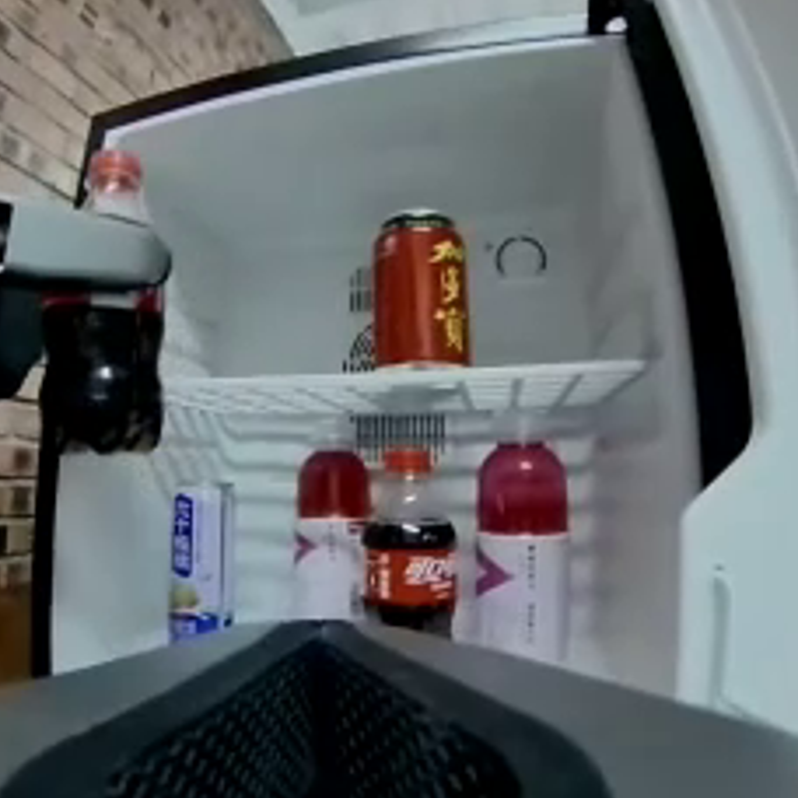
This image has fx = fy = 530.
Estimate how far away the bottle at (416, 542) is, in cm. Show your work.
Physical size ≈ 5.5 cm
Endpoints: (365, 542), (456, 542)
Size in the image = 456 − 365 = 91 px
Depth = focal length × physical size / size in the image = 530 × 5.5 / 91 = 32.0 cm
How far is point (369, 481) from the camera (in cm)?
44.3
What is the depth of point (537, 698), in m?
0.08
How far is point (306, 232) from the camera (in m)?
0.52
